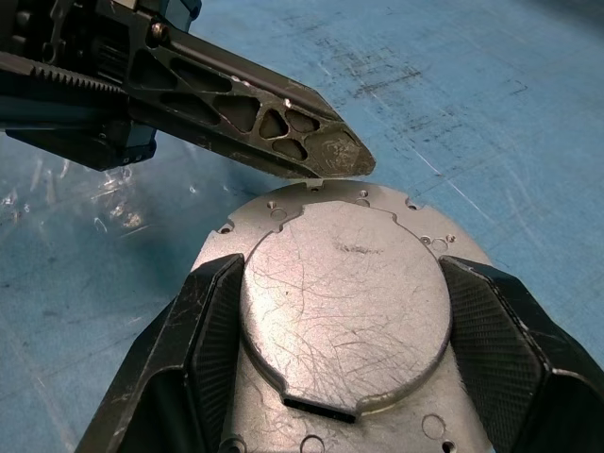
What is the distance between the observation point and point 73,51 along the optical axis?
91 millimetres

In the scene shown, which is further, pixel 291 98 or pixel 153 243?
pixel 153 243

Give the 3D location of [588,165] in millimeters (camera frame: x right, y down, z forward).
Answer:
(159, -36, 202)

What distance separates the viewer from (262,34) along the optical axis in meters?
0.283

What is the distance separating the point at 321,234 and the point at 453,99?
0.589 feet

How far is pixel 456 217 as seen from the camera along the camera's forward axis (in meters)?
0.173

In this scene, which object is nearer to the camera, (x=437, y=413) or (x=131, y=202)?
(x=437, y=413)

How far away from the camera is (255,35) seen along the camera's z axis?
28.3cm

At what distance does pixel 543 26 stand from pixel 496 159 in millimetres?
192

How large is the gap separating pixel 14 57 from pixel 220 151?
0.163 ft

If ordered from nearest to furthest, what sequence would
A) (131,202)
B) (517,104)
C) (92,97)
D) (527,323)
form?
(527,323)
(92,97)
(131,202)
(517,104)

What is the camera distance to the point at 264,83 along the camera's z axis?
98 mm

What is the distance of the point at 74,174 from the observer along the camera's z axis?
0.181m

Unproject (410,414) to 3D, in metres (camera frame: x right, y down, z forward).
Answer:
(0.024, 0.039, 0.079)

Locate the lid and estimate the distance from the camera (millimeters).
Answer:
(350, 249), 102 millimeters

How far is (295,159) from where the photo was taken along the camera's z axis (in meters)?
0.107

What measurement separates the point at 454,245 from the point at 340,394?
0.058 meters

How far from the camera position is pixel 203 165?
0.192 meters
